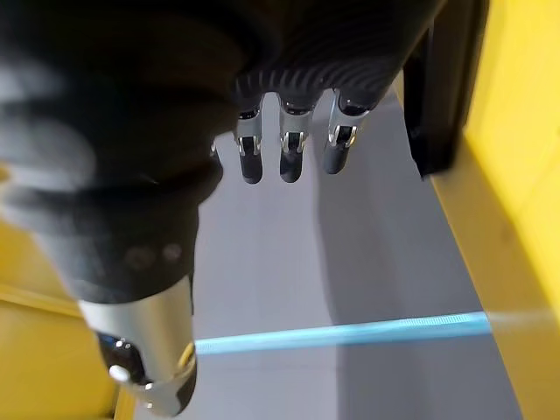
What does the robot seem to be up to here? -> It seems to be holding its open hand over a grey surface between yellow sides, perhaps reaching down toward it.
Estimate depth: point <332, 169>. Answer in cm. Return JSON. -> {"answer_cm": 19.0}
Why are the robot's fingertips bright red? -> They aren't red; they're black.
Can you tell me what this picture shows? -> A black and silver robotic hand hangs over a grey surface crossed by a light-blue strip, with yellow surfaces on both sides.
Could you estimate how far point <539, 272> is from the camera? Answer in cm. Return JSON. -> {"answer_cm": 26.0}
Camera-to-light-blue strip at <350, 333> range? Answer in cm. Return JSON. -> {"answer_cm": 66.4}
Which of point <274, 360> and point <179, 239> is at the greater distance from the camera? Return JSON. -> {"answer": "point <274, 360>"}
